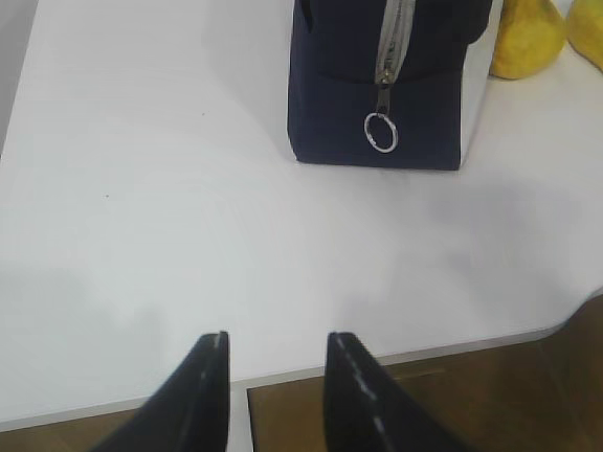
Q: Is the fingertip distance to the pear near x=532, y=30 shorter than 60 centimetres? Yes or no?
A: Yes.
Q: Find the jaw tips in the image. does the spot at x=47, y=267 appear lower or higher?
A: Higher.
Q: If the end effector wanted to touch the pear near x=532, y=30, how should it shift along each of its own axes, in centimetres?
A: Right 21.8 centimetres, up 7.9 centimetres, forward 37.4 centimetres.
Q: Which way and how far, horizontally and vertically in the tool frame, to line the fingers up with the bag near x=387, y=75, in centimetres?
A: Right 7.7 centimetres, up 5.0 centimetres.
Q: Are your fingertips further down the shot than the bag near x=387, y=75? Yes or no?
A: Yes.
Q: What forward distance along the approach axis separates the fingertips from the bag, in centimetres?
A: 27.0 centimetres.
